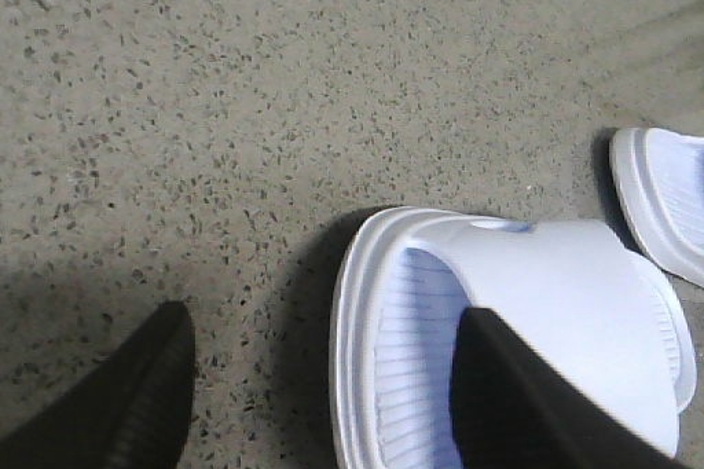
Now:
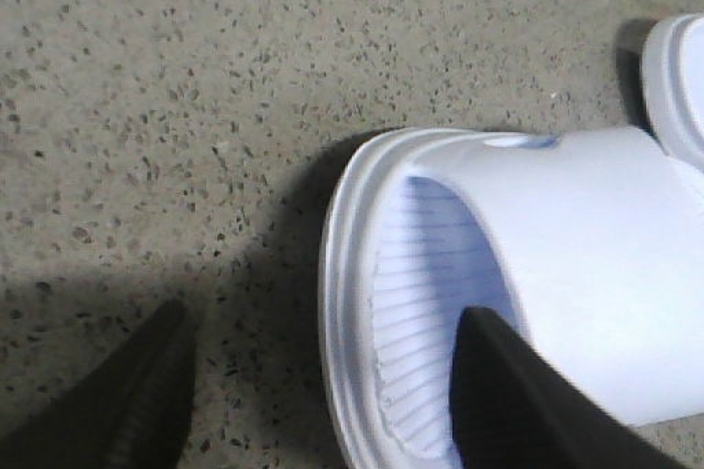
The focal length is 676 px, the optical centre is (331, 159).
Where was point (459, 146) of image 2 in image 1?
[451, 225]
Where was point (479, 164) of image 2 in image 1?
[467, 241]
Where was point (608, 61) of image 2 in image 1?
[577, 160]
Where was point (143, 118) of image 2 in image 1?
[192, 181]
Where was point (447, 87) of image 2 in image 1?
[439, 173]
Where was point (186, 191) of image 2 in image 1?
[222, 246]
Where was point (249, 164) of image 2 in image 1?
[273, 227]
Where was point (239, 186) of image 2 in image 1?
[264, 245]
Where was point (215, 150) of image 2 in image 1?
[247, 213]
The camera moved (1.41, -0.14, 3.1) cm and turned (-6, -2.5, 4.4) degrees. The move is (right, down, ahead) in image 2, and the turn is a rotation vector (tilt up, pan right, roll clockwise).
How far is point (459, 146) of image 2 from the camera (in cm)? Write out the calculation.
In image 1: (451, 225)
Lens distortion: small
Without the rotation = (451, 225) rotated by (6, 2.5, -4.4) degrees = (483, 144)
Shift in x = 483 − 459 = 24 px
Pixels from centre = 483 − 331 = 152 px
Depth = (focal length × move right − pixels from centre × move ahead) ÷ shift = (676 × 1.41 − 152 × 3.1) ÷ 24 = (953.16 − 471.2) ÷ 24 = 481.96 ÷ 24 = 20.1 cm
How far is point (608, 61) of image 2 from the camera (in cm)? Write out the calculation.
In image 1: (577, 160)
Lens distortion: small
Without the rotation = (577, 160) rotated by (6, 2.5, -4.4) degrees = (609, 68)
Shift in y = 68 − 61 = 7 px, too small to triangulate
Depth ≈ 33.0 cm
